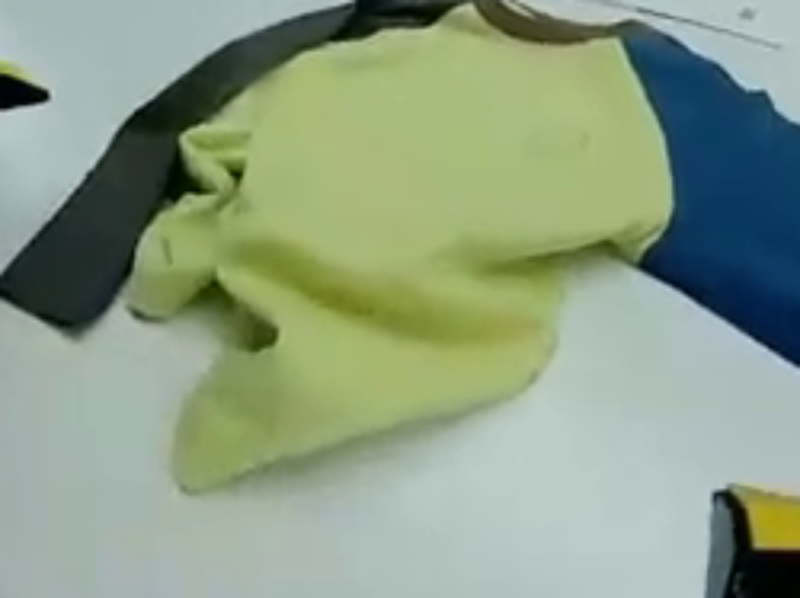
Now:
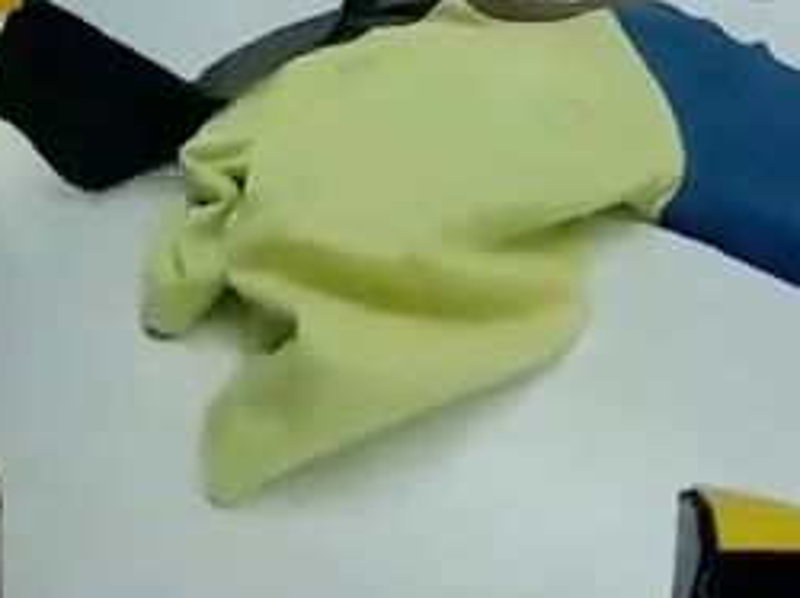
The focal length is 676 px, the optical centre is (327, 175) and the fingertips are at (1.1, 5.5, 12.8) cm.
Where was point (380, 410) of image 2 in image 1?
[349, 421]
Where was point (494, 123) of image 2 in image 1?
[491, 143]
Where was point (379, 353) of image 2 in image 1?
[354, 364]
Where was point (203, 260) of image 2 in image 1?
[193, 251]
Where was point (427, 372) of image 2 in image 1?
[398, 389]
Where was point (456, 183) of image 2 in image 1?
[446, 202]
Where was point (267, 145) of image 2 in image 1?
[266, 140]
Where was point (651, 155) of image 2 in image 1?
[640, 195]
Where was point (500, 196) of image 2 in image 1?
[488, 221]
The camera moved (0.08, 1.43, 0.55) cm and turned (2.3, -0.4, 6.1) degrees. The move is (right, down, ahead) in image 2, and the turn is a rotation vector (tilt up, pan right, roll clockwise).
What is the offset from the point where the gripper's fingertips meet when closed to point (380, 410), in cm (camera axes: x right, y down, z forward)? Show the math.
Same point in image 1: (349, 421)
Lens distortion: small
Without the rotation = (349, 421) rotated by (-2.3, 0.4, -6.1) degrees = (382, 448)
Shift in y = 448 - 410 = 38 px
Pixels from centre = 448 - 175 = 273 px
Depth = (focal length · move down - pixels from centre · move ahead) / shift = (676 · 1.43 - 273 · 0.55) / 38 = (966.68 - 150.15) / 38 = 816.53 / 38 = 21.5 cm
Right of the camera ≈ 1.7 cm
Down from the camera ≈ 7.8 cm
From the fingertips = (right, down, depth) - fingertips = (1.7, 7.8, 21.5) - (1.1, 5.5, 12.8) = (0.6, 2.3, 8.7) cm
Would closing now pinch that exact spot? no
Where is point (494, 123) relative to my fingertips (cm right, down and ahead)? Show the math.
Same point in image 1: (491, 143)
Lens distortion: small
Without the rotation = (491, 143) rotated by (-2.3, 0.4, -6.1) degrees = (493, 153)
Shift in y = 153 - 123 = 30 px
Pixels from centre = 153 - 175 = -22 px
Depth = (focal length · move down - pixels from centre · move ahead) / shift = (676 · 1.43 - (-22) · 0.55) / 30 = (966.68 - (-12.1)) / 30 = 978.78 / 30 = 32.6 cm
Right of the camera ≈ 8.2 cm
Down from the camera ≈ -2.6 cm
From the fingertips = (right, down, depth) - fingertips = (8.2, -2.6, 32.6) - (1.1, 5.5, 12.8) = (7.1, -8.1, 19.8) cm
Would closing now pinch that exact spot? no
